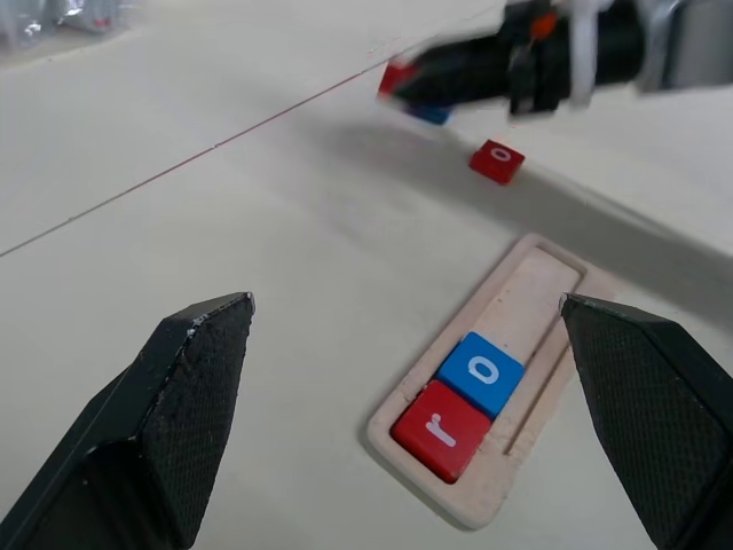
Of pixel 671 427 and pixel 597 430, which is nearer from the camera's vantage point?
pixel 671 427

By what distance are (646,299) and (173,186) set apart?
10.81 inches

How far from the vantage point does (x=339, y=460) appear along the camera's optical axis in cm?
17.4

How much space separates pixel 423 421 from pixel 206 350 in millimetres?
126

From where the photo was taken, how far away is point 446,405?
0.618 ft

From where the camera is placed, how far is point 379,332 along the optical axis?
8.42 inches

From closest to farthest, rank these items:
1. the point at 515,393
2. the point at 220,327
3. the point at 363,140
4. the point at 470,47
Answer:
the point at 220,327
the point at 515,393
the point at 470,47
the point at 363,140

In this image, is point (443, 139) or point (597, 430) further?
point (443, 139)

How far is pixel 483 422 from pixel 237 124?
227 mm

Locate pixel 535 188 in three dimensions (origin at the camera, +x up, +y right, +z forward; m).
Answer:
(0.060, 0.114, 0.303)

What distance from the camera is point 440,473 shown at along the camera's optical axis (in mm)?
173

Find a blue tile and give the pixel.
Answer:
(433, 112)

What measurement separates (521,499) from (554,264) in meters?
0.135

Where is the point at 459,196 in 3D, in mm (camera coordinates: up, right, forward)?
(51, 59, 286)

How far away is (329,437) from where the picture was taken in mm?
179

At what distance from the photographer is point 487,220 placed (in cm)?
27.6

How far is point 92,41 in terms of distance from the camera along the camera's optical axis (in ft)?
1.083

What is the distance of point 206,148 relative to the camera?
10.59 inches
